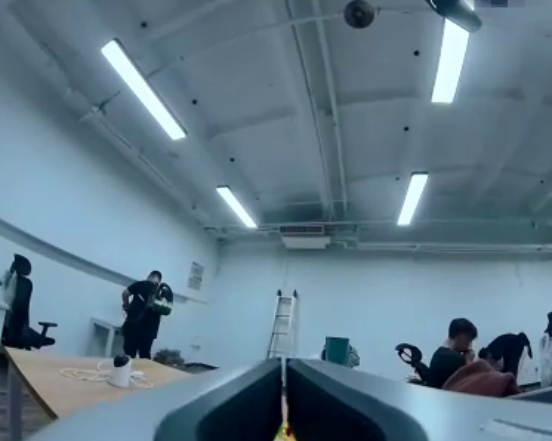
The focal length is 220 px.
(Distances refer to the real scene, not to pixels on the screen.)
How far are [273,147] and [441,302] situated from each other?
4.209 meters

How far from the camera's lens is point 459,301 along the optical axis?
3405 millimetres

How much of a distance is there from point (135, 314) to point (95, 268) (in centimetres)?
94.0

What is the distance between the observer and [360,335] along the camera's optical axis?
372.1 centimetres

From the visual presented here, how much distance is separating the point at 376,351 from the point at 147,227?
4712mm

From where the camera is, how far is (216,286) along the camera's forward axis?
5.175 metres

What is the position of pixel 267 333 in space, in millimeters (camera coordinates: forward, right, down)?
(4250, -198, 2345)

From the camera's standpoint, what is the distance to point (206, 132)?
3.073 meters

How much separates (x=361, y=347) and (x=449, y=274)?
7.627 ft

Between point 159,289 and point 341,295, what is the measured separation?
333.4cm

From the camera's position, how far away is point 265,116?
2.835 m

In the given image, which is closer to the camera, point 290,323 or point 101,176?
point 101,176

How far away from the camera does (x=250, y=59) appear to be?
7.218 ft

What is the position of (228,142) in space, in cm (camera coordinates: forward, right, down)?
(330.9, -71.1, -118.2)

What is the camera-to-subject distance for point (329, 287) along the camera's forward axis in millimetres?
4379

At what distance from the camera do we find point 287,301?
4471 millimetres

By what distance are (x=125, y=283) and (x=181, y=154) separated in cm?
223.9

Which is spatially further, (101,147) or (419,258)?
(419,258)

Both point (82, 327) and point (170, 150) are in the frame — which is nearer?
point (82, 327)

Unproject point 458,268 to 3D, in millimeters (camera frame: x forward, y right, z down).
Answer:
(3707, 3733, 889)

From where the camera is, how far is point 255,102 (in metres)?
2.680
